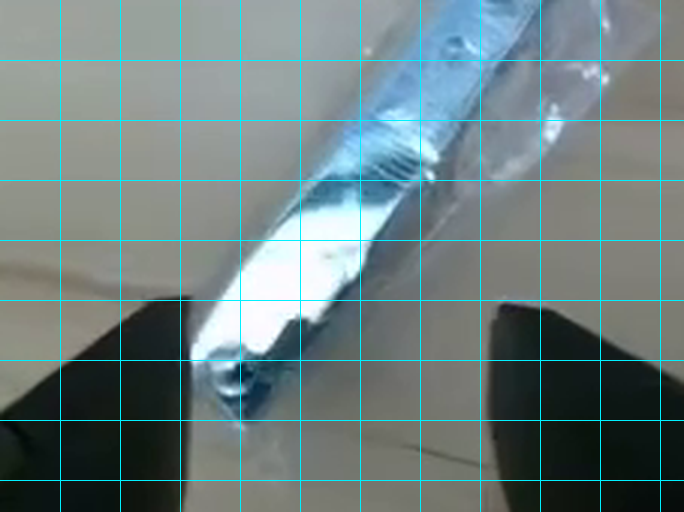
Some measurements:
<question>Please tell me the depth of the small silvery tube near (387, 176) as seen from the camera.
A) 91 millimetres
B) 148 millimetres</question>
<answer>B)</answer>
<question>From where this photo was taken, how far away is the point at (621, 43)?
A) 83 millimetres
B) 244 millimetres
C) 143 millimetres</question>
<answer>C)</answer>
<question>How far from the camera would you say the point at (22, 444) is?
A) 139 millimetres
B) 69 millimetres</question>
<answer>B)</answer>
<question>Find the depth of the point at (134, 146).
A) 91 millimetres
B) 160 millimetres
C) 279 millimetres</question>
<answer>B)</answer>
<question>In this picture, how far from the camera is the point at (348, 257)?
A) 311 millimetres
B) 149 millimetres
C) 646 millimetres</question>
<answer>B)</answer>
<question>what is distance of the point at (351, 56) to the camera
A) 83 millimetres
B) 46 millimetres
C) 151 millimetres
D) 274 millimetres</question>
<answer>C)</answer>
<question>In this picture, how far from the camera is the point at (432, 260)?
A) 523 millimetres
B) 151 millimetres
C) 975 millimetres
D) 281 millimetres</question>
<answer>B)</answer>
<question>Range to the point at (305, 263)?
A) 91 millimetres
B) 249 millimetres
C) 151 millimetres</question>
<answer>C)</answer>
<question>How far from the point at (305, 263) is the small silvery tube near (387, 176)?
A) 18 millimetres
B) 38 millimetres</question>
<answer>A)</answer>
